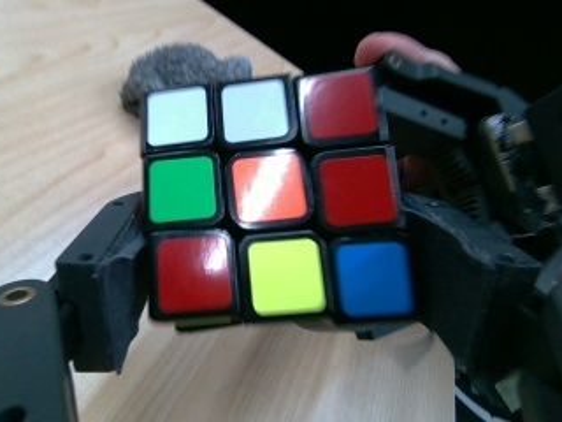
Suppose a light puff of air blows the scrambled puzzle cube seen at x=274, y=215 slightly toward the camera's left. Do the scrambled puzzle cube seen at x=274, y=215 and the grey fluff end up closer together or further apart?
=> Closer together
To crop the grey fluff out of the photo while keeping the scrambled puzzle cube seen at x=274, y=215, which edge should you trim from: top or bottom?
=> Top
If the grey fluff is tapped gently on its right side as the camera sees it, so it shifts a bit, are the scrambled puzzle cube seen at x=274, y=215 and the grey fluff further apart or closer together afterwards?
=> Further apart
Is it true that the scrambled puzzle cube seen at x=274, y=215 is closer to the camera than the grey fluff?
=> Yes
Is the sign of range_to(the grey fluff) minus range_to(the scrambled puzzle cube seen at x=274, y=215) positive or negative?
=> Positive
